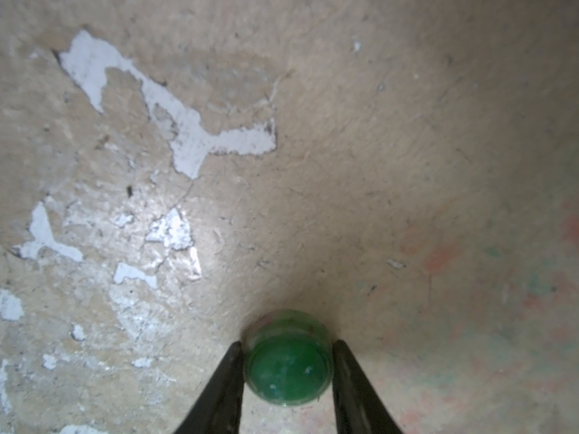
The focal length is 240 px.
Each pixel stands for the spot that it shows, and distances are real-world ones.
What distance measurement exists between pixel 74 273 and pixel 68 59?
0.066 meters

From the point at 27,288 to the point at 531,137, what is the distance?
17.8 centimetres

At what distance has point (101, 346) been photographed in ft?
0.323

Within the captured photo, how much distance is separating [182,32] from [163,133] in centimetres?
2.6

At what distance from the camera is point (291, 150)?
0.245 feet

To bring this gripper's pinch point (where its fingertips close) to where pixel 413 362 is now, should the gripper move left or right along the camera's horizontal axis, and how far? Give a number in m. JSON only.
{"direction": "right", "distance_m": 0.052}

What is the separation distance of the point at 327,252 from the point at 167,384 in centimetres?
8.9

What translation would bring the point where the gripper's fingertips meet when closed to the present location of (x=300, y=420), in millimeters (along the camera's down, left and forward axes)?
(37, -6, 17)

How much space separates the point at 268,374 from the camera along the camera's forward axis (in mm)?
85

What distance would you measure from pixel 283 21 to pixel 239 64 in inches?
0.61

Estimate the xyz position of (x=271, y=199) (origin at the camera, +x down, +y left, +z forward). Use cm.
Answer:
(-0.5, 0.6, 8.0)

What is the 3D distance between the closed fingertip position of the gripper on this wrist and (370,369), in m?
0.036

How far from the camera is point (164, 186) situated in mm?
78

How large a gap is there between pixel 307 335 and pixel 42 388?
121 millimetres

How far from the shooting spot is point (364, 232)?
0.083 m

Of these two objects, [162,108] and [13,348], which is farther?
[13,348]

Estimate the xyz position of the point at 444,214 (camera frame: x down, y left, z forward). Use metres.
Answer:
(-0.001, -0.051, 0.082)

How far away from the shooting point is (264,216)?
81mm

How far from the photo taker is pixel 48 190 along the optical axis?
78mm

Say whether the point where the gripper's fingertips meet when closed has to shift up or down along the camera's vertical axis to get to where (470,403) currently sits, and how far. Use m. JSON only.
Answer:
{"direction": "down", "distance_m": 0.027}

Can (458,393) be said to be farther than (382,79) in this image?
Yes

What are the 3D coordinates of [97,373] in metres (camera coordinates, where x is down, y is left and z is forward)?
(0.062, 0.082, 0.103)

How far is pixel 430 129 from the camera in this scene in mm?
73

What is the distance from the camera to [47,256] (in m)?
0.086
